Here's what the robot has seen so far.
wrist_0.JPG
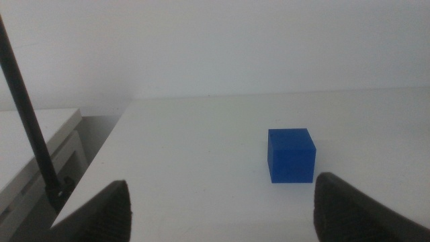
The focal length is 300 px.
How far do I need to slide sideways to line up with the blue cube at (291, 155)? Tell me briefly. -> My estimate is 8.8 cm right.
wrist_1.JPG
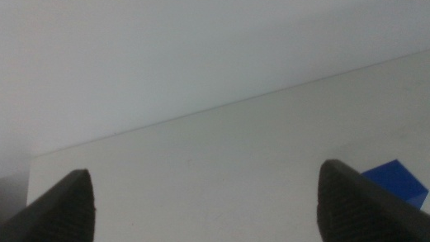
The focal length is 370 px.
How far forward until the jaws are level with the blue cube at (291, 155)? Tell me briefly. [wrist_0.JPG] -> I'd say 22.6 cm.
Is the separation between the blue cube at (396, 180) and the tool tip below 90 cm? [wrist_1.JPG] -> Yep
